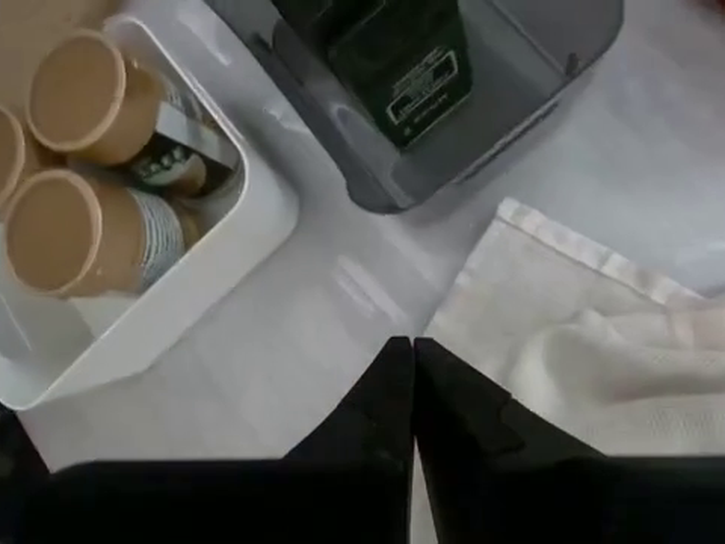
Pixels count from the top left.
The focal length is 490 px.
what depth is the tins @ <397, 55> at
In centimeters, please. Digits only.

21.3

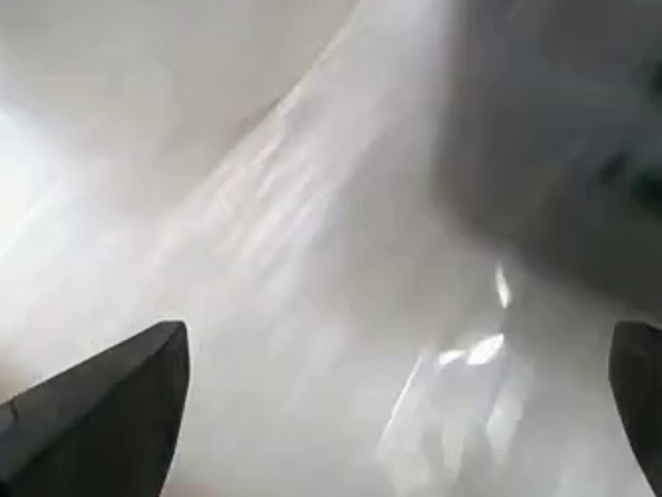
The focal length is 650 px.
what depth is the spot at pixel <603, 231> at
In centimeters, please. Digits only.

17.8

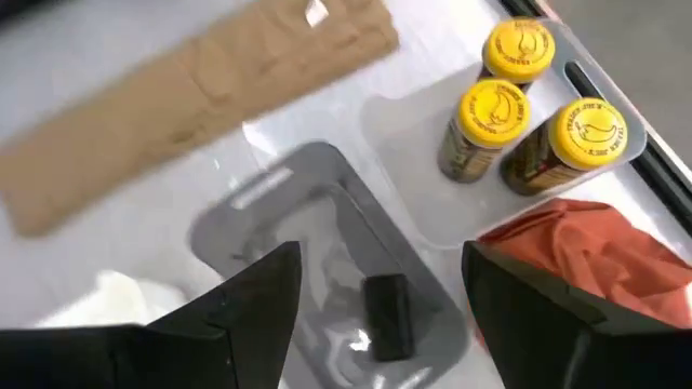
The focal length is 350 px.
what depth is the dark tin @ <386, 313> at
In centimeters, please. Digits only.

24.6

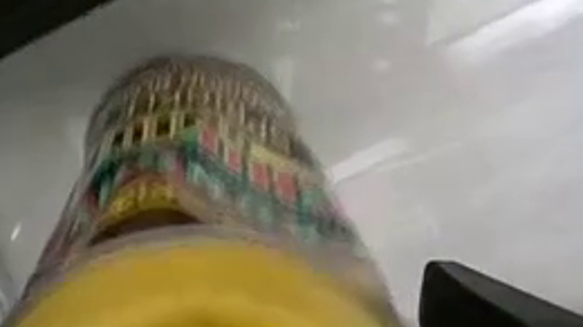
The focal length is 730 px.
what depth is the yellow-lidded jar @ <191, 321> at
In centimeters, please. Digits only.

6.2

